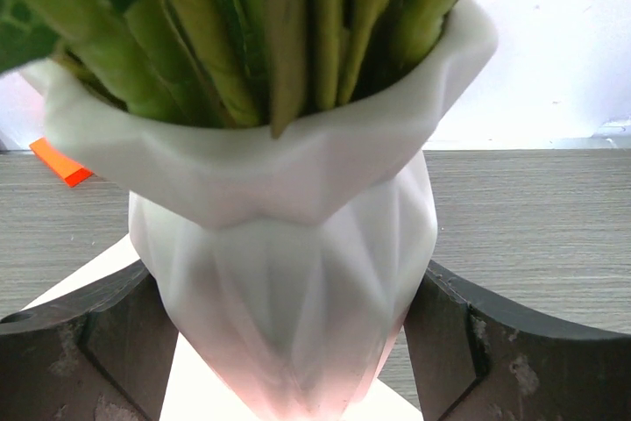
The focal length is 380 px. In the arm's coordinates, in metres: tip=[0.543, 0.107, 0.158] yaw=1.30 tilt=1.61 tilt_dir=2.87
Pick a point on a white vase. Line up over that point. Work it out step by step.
White vase: pixel (283, 227)
Going straight down, the gripper lands at: (301, 374)
Offset right in the picture ≈ 0.001 m
Offset up in the picture ≈ -0.042 m (measured in the arm's xy plane; from this camera angle, the point appears above the landing spot)
Picture right, in the arm's axes = (cos(yaw), sin(yaw)) = (cos(1.30), sin(1.30)) = (0.267, 0.964)
Picture up, in the arm's axes = (-sin(yaw), cos(yaw)) = (-0.964, 0.267)
Move = offset right × picture right + offset up × picture up = 0.001 × (0.267, 0.964) + (-0.042) × (-0.964, 0.267) = (0.041, -0.010) m
Goal = tip + move = (0.543, 0.107) + (0.041, -0.010) = (0.584, 0.097) m
Distance to move = √(0.041² + (-0.010)²) = 0.042 m
Lined up before moving (within 0.02 m)? 0.042 ≥ 0.02, so no
